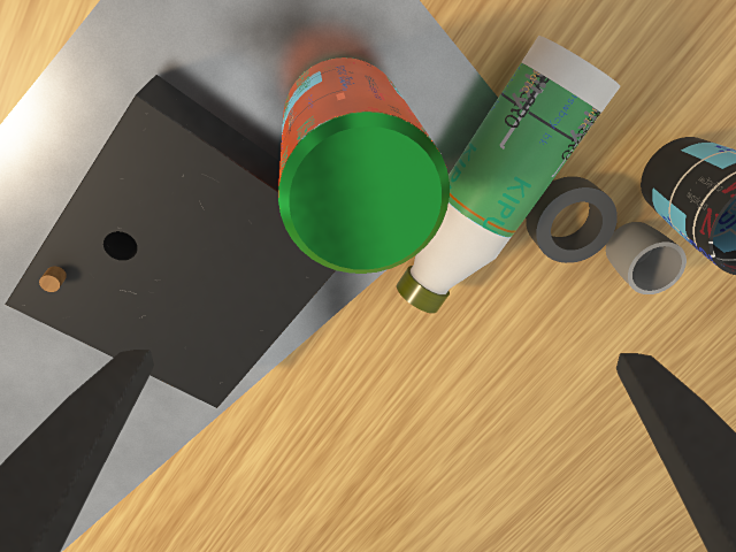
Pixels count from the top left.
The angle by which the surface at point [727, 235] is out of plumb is 3 deg.
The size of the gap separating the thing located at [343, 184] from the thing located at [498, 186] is 0.03 m.
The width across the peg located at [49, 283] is 0.01 m.
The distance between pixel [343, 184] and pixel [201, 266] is 0.13 m.
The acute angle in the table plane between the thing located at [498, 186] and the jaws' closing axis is 60 deg.
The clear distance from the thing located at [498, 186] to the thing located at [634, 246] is 0.08 m.
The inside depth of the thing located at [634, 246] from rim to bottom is 0.03 m.
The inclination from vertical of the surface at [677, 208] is 3 deg.
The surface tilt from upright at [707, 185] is 2 deg.
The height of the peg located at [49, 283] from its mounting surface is 0.01 m.
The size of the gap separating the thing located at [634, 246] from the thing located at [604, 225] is 0.01 m.
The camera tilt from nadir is 30 deg.
